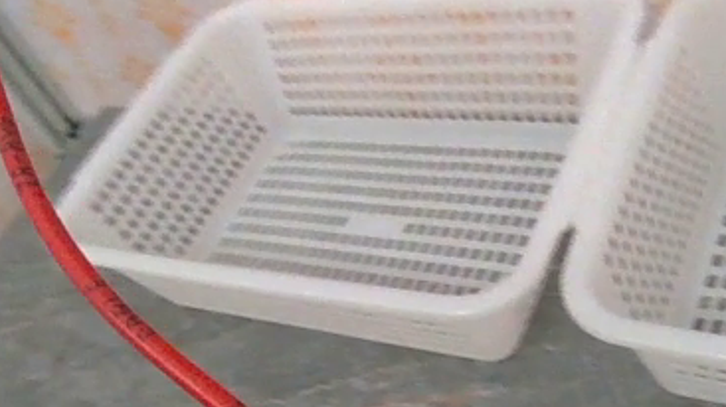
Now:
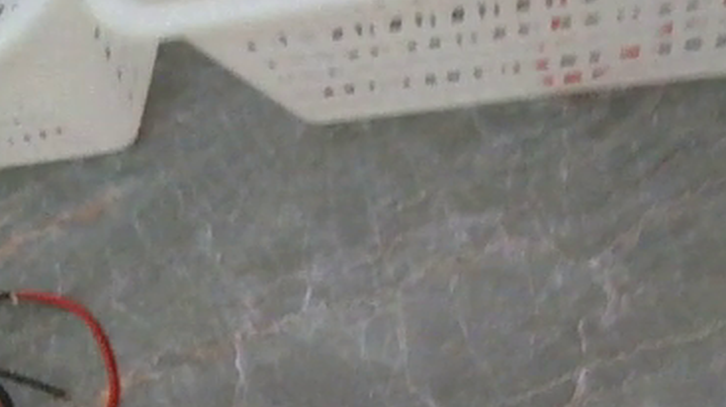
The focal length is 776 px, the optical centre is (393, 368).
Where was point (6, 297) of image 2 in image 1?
out of view
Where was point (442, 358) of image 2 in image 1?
out of view
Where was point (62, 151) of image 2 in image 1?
[450, 349]
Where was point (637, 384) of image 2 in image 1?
out of view
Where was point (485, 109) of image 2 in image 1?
out of view
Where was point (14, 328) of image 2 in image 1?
out of view
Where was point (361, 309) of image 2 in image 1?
out of view
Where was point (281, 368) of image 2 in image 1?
out of view
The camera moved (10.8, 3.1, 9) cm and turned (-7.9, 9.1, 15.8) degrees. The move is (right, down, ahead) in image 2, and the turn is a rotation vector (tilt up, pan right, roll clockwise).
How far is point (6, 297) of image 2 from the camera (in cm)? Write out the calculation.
Same point in image 1: out of view, so can't triangulate
Estimated depth: about 36.6 cm
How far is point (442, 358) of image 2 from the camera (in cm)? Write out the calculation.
Same point in image 1: out of view, so can't triangulate
Estimated depth: about 29.0 cm
